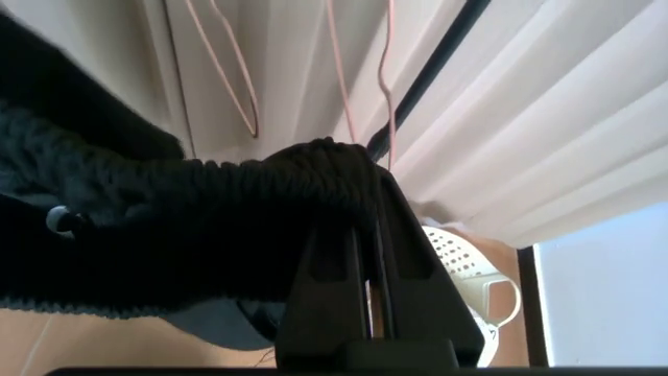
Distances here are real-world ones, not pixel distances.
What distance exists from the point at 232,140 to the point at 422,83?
32.33 inches

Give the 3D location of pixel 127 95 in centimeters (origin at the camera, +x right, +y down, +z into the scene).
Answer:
(-55.8, -24.9, 91.3)

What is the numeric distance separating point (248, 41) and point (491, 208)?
3.323 ft

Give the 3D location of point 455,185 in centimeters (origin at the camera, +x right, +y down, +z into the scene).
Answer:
(40.6, -0.7, 113.6)

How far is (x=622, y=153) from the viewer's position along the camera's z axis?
2.812 ft

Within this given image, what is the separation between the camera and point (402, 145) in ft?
3.170

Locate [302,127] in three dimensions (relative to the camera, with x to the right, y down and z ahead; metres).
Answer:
(-0.095, -0.178, 1.019)

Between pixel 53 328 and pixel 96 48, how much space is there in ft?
2.649

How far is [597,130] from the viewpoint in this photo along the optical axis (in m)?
0.798

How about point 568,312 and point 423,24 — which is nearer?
point 423,24

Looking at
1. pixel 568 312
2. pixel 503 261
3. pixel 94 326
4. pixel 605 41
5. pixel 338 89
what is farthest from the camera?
pixel 503 261

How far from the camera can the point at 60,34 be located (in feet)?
2.477

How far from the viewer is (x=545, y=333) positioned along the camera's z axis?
1297 millimetres

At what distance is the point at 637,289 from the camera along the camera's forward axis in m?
1.031

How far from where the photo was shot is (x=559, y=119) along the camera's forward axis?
79.0 centimetres

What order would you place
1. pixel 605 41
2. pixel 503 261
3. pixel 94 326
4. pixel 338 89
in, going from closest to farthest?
pixel 605 41
pixel 338 89
pixel 94 326
pixel 503 261

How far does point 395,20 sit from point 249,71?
0.350 m

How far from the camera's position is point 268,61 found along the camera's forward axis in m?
0.734

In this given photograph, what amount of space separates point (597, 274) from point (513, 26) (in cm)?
100.0

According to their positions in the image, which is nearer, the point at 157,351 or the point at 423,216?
the point at 157,351

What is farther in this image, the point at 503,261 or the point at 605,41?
the point at 503,261

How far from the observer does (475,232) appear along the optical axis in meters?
1.477

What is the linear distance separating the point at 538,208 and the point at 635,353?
49.0 centimetres
